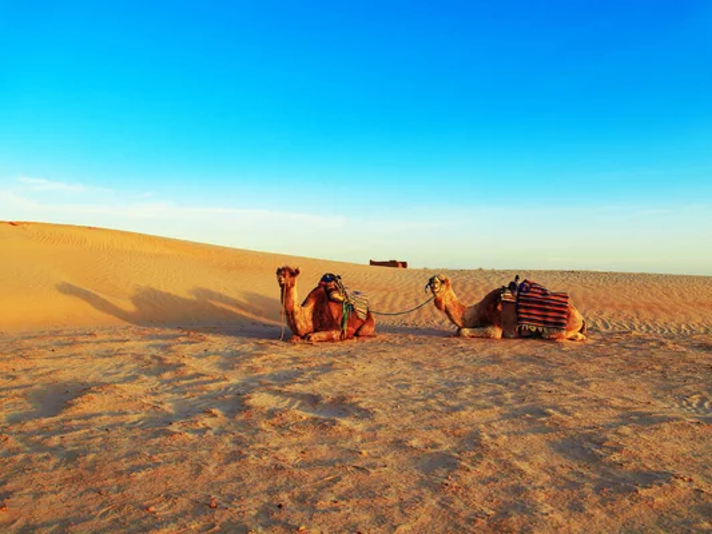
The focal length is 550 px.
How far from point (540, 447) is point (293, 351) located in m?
5.21

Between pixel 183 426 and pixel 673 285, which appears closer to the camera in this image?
pixel 183 426

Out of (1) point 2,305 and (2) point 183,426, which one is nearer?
(2) point 183,426

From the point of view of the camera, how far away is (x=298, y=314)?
1009cm

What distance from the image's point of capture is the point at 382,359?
28.5 feet

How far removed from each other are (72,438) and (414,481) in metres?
3.05

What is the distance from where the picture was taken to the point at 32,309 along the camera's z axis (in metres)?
13.8

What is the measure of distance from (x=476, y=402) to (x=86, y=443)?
13.0 ft

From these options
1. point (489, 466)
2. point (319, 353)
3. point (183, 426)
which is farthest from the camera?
point (319, 353)

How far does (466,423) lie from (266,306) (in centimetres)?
1200

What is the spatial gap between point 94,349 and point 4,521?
617cm

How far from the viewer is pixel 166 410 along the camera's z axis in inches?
225

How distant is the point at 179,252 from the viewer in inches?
898

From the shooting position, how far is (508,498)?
3.77m

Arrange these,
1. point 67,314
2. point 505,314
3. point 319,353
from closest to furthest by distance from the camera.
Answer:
point 319,353, point 505,314, point 67,314

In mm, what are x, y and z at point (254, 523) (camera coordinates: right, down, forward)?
(-629, 1593, 3371)

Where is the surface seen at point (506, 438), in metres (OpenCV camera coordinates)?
(1.37, 1.56, 4.97)

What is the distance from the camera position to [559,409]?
5.93 meters

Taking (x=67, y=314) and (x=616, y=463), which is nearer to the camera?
(x=616, y=463)

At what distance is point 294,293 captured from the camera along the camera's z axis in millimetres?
9858

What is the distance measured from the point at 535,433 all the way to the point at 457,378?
226 centimetres

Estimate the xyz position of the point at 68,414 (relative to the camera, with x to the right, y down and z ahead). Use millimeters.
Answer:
(-2925, 1504, 5512)

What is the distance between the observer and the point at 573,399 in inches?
249
